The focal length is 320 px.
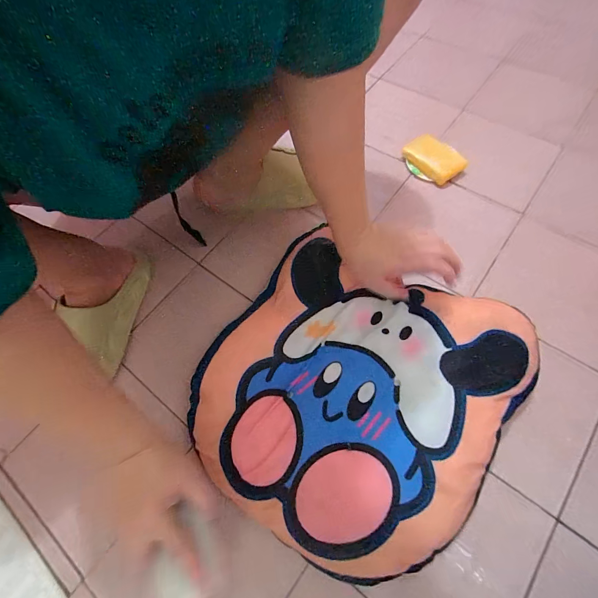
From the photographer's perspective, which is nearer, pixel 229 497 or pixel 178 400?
pixel 229 497

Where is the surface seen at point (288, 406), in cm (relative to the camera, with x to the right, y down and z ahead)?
(-1.6, 14.9, 43.4)

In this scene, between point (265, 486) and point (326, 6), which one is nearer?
point (326, 6)

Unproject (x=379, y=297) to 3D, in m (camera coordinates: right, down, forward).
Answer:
(0.118, -0.001, 0.470)

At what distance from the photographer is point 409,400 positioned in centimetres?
42.0

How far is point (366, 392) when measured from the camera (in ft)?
1.429

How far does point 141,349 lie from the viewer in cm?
49.3

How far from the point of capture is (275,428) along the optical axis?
16.59 inches

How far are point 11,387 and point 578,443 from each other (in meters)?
0.798

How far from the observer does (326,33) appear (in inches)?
11.40

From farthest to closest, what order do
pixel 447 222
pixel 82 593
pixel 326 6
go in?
pixel 447 222 > pixel 82 593 > pixel 326 6

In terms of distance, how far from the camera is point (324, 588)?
1.201 ft

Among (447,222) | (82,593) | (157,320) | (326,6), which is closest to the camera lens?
(326,6)

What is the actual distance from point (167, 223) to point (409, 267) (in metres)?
0.408

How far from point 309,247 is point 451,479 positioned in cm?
35.4

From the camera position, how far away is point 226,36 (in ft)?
0.974

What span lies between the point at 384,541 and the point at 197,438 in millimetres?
254

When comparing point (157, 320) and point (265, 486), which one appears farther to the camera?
point (157, 320)

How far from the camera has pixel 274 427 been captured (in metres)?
0.422

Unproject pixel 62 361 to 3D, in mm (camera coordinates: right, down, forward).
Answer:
(-362, 97, 471)

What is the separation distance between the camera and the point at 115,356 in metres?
0.473

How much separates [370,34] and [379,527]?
1.637ft

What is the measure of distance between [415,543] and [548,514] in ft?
0.555
